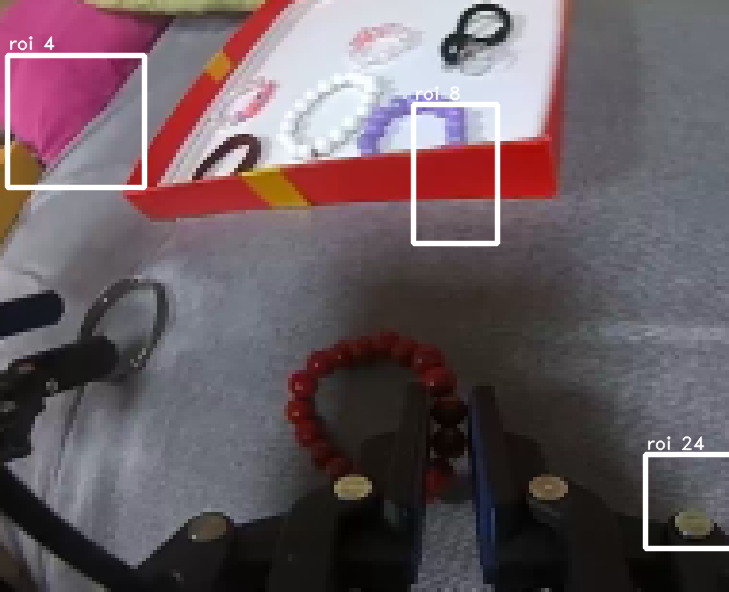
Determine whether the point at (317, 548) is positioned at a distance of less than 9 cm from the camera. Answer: yes
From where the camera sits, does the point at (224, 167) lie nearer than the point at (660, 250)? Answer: no
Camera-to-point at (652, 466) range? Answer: 11 cm
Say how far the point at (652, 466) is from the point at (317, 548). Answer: 10 cm
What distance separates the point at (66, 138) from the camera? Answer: 47 cm
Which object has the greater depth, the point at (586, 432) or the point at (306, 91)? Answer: the point at (306, 91)
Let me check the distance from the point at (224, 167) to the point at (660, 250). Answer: 24 cm
